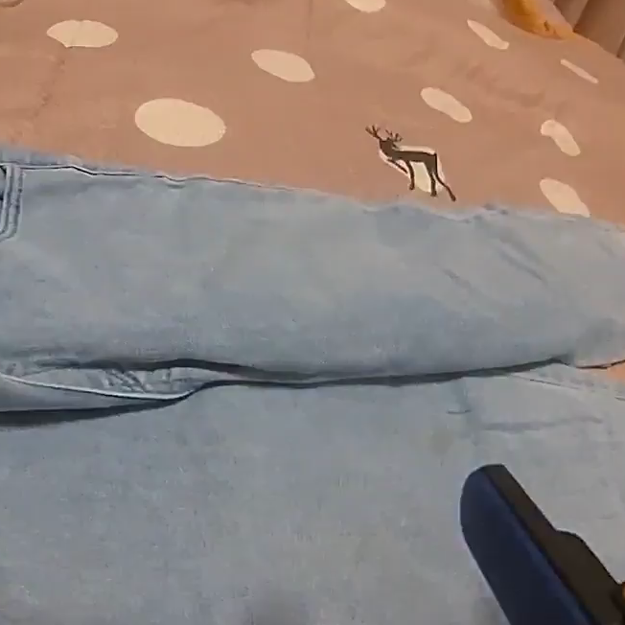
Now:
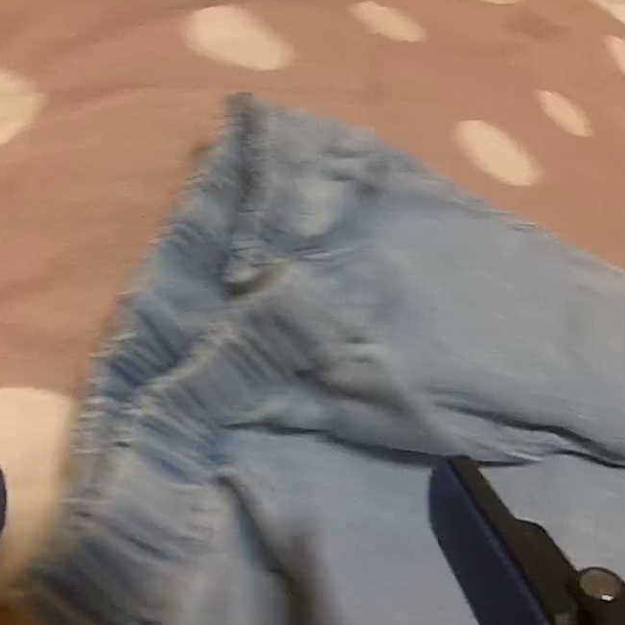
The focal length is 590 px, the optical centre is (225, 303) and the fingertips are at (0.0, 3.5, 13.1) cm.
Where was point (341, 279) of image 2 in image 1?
out of view
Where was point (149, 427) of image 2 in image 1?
out of view
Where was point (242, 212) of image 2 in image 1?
out of view
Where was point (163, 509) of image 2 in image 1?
out of view
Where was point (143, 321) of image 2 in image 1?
out of view
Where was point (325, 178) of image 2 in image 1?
out of view
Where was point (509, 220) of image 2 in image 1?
[167, 181]
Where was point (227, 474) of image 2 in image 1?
out of view
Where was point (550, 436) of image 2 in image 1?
[186, 371]
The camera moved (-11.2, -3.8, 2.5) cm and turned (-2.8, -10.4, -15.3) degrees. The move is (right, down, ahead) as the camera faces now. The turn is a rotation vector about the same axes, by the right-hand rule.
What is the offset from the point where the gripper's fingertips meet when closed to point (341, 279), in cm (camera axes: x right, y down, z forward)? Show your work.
Same point in image 1: out of view, so can't triangulate
Estimated depth ≈ 22.5 cm
Right of the camera = (x - centre x) × depth / focal length = (341 - 225) × 22.5 / 590 = 4.4 cm
Down from the camera = (y - centre y) × depth / focal length = (279 - 303) × 22.5 / 590 = -0.9 cm
Offset = (right, down, depth) - fingertips = (4.4, -0.9, 22.5) - (0.0, 3.5, 13.1) = (4.4, -4.4, 9.4) cm
Between the fingers? no
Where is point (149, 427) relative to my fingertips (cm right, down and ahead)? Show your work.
Same point in image 1: out of view, so can't triangulate
Estimated depth ≈ 15.1 cm
Right of the camera = (x - centre x) × depth / focal length = (149 - 225) × 15.1 / 590 = -1.9 cm
Down from the camera = (y - centre y) × depth / focal length = (427 - 303) × 15.1 / 590 = 3.2 cm
Offset = (right, down, depth) - fingertips = (-1.9, 3.2, 15.1) - (0.0, 3.5, 13.1) = (-1.9, -0.3, 2.0) cm
Between the fingers? no
